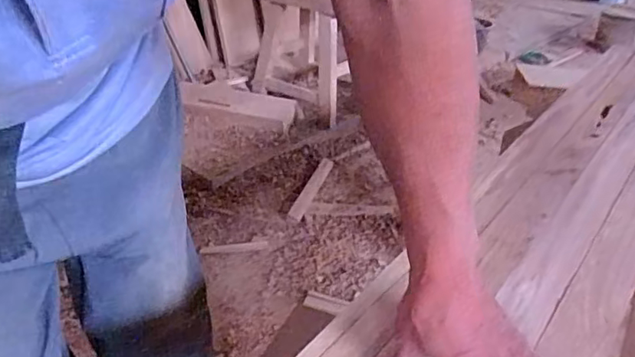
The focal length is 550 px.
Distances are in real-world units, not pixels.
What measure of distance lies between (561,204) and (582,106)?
1.468ft

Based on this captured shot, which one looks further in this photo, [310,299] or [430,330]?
[310,299]

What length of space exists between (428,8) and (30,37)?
219 millimetres

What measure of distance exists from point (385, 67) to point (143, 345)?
25.79 inches

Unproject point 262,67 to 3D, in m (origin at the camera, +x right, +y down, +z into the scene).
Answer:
(-0.244, -0.491, 2.447)

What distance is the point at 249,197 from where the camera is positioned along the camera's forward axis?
5.976ft

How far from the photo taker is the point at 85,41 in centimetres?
26.0

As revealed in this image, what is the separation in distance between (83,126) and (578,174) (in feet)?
2.408

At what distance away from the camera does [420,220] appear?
41.8 cm

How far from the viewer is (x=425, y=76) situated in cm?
35.4

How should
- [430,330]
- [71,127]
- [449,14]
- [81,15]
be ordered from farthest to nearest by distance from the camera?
[71,127] → [430,330] → [449,14] → [81,15]

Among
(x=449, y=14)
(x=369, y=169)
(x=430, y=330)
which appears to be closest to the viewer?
(x=449, y=14)

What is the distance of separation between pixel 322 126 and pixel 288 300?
0.935 m

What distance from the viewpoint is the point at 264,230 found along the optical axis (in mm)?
1682

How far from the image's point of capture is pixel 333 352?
1.762 ft

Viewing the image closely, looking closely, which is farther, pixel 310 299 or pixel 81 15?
pixel 310 299

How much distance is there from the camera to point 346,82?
218.9 cm

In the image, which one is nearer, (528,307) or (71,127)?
(71,127)

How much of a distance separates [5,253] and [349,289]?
107.1cm

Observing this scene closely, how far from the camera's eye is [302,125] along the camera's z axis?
2.172 metres

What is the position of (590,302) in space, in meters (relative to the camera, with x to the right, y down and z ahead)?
(0.300, 0.136, 0.607)

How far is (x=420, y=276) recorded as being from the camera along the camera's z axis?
0.442 metres

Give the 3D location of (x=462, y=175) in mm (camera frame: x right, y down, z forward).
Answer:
(105, -2, 404)
